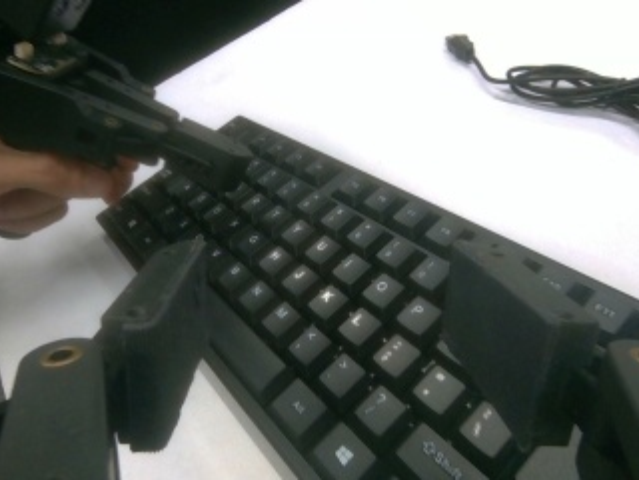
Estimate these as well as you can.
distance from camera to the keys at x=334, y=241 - 21.6 centimetres
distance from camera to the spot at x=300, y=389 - 16.3 centimetres
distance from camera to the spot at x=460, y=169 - 25.7 centimetres
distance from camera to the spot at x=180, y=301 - 7.9 centimetres
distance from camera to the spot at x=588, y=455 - 6.9 centimetres
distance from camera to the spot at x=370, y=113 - 31.8 centimetres
